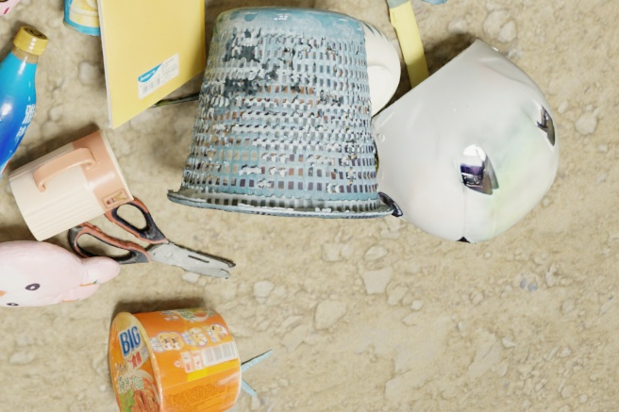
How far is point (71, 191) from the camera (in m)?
0.84
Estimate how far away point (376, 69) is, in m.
0.94
